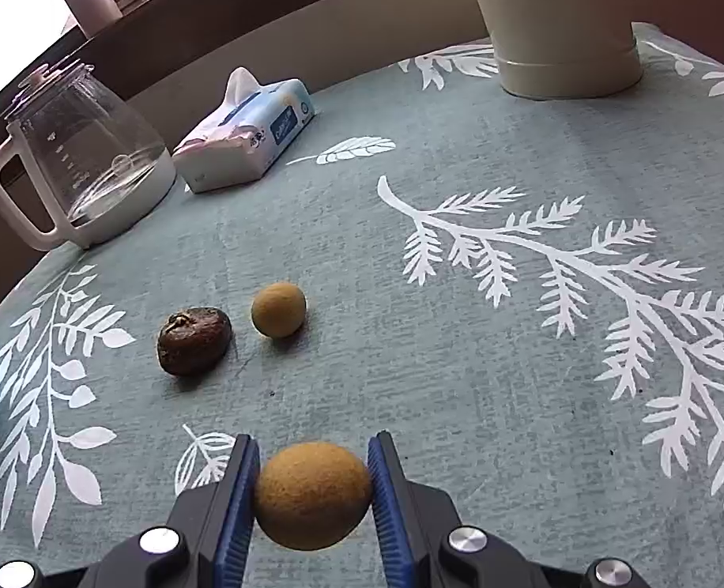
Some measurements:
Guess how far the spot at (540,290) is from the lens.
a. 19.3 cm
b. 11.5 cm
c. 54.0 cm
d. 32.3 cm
a.

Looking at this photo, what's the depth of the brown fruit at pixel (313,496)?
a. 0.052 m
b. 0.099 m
b.

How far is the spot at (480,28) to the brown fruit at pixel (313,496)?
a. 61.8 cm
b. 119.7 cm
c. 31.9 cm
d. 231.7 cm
a.

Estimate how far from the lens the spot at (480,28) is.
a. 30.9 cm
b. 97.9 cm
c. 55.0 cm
c.

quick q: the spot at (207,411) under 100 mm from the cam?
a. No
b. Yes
a.

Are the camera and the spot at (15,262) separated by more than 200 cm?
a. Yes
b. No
b.

